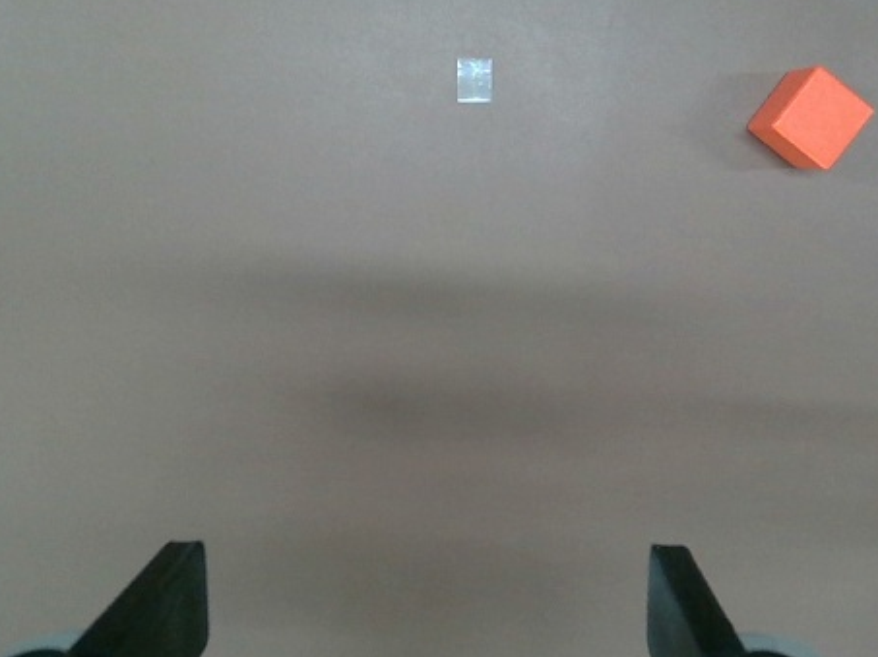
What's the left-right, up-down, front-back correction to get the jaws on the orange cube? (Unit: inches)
Right by 9.0 inches, then up by 5.5 inches, then forward by 13.3 inches
